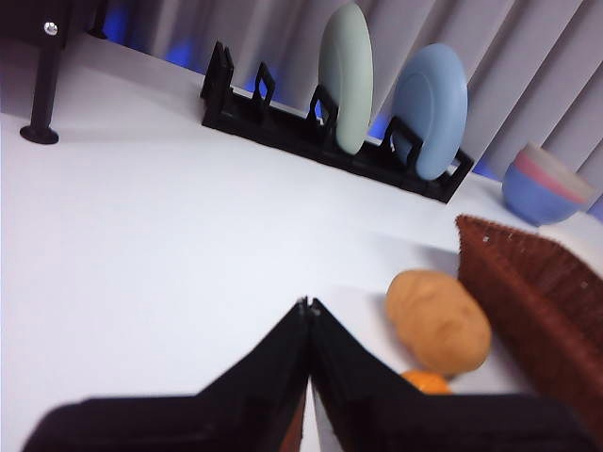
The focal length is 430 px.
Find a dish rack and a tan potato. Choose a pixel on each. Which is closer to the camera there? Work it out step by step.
Dish rack: at (233, 113), depth ≈ 54.3 cm
Tan potato: at (438, 319), depth ≈ 29.8 cm
Comparison: 29.8 < 54.3
Closer: tan potato
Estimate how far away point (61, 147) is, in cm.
35.8
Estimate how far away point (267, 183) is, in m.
0.471
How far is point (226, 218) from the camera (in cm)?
37.8
